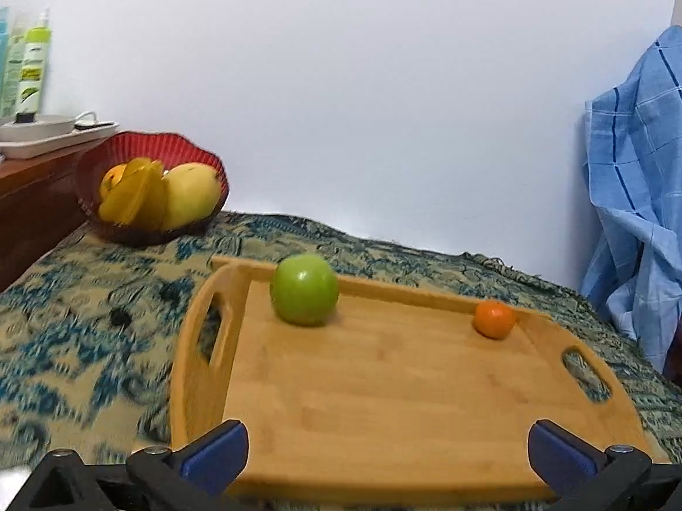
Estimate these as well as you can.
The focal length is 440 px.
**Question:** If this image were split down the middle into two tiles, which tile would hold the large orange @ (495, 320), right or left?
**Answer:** right

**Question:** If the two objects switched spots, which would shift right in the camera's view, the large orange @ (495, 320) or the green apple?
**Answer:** the green apple

